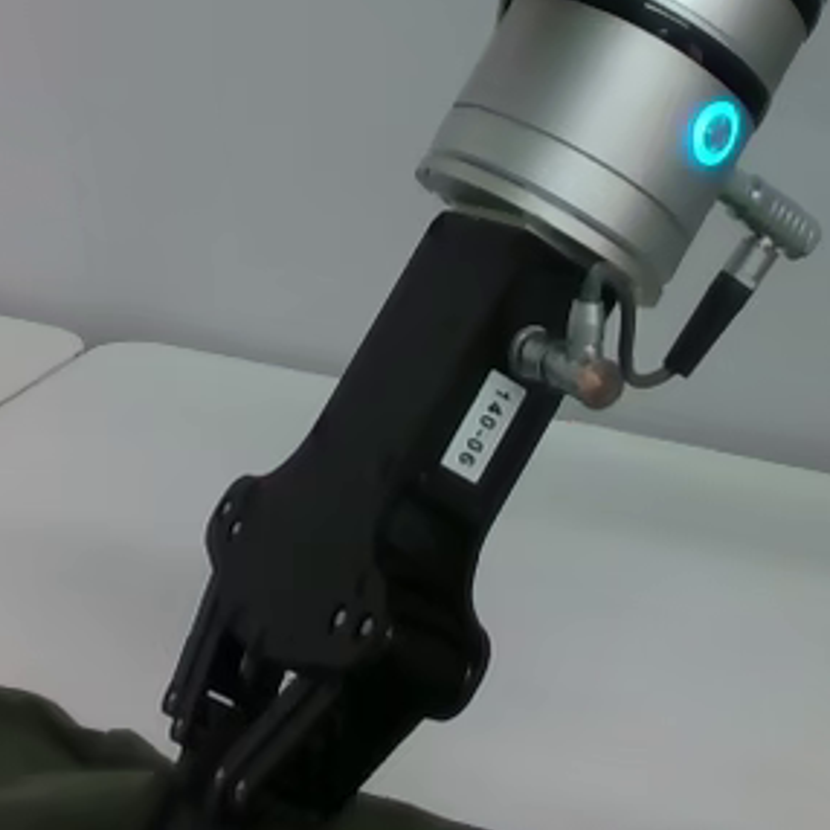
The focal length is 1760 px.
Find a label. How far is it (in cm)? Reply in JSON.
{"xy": [480, 433], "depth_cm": 40.6}
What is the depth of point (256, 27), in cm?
84.8
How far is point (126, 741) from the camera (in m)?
0.52
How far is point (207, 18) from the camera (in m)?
0.85
